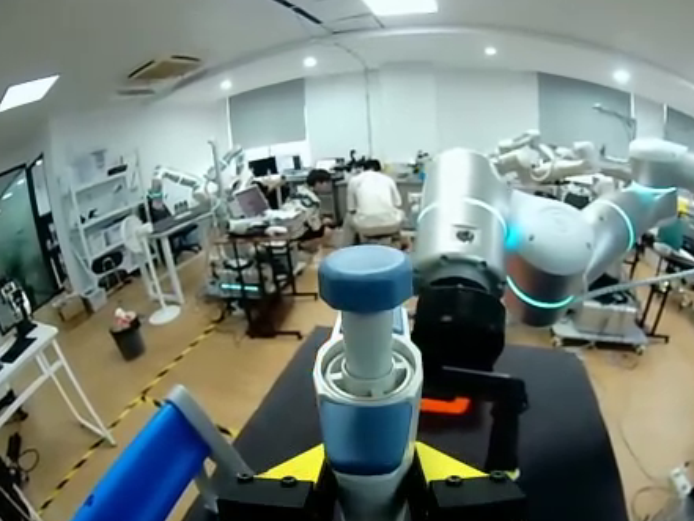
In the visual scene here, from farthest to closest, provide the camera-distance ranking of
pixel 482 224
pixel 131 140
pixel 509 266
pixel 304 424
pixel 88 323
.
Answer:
pixel 131 140 → pixel 88 323 → pixel 304 424 → pixel 509 266 → pixel 482 224

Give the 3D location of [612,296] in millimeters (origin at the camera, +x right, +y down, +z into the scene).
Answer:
(1814, 158, 1759)

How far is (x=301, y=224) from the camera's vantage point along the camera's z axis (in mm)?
2240

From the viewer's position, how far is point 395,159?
5004mm

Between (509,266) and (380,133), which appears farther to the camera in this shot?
(380,133)

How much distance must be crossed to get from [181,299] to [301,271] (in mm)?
1233

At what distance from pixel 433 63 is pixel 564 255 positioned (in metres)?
5.130

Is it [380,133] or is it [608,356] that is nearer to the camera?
[608,356]

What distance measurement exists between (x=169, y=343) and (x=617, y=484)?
2.728 meters

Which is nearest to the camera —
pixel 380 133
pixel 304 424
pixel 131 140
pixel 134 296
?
pixel 304 424

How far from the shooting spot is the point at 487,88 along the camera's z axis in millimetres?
4311

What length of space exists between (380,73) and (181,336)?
4.483m

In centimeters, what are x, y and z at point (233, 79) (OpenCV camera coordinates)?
(-173.3, -284.2, 439.1)

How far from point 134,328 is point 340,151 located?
4313 mm

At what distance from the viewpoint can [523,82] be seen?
409.3 centimetres

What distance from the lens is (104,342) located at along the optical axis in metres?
2.413

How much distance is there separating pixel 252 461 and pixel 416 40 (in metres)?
4.210

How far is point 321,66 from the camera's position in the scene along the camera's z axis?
4.482 meters

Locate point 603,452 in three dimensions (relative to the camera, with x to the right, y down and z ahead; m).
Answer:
(0.451, 0.313, 0.382)

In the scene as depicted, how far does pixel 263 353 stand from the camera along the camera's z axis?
6.899 ft

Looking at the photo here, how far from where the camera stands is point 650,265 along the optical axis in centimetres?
322.1

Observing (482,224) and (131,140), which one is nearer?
(482,224)

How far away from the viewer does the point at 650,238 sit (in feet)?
5.509
